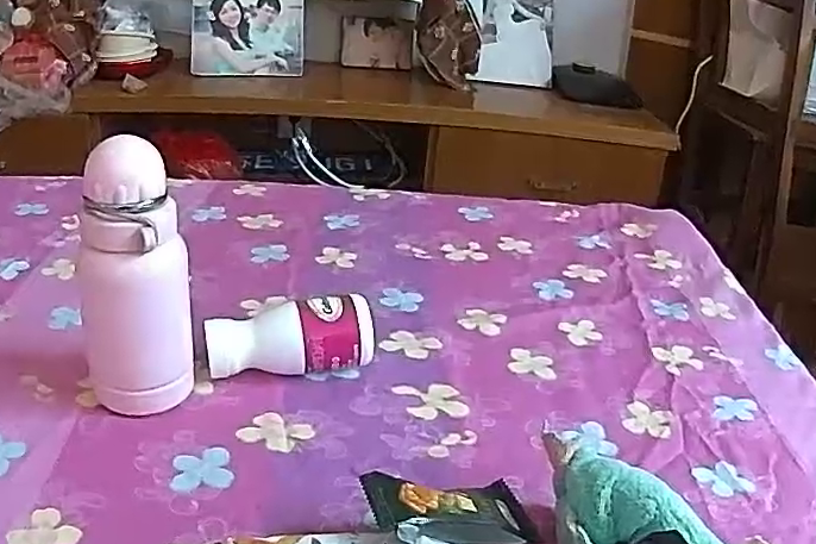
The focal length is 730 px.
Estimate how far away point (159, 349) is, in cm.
43.1
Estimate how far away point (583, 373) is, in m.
0.51
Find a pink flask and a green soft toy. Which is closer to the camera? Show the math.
Pink flask: pixel (136, 291), depth ≈ 40.4 cm
Green soft toy: pixel (612, 500), depth ≈ 32.4 cm
Compare the depths: 32.4 < 40.4
Answer: green soft toy
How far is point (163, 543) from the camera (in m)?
0.36
